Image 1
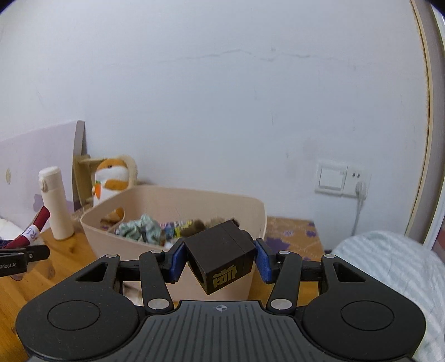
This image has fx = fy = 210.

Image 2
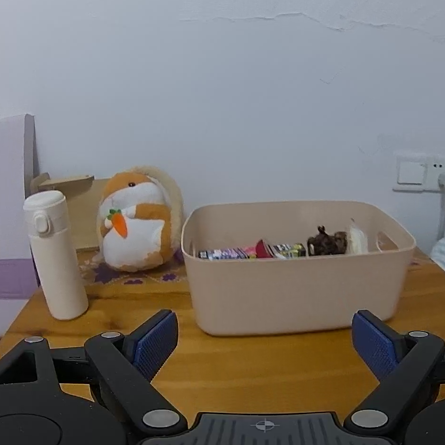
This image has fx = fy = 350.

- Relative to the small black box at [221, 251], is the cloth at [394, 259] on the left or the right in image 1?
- right
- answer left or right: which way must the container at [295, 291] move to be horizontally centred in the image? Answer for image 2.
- left
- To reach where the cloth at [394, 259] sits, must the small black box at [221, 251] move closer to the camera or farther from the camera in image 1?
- farther
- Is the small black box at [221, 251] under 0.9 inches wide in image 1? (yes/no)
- no
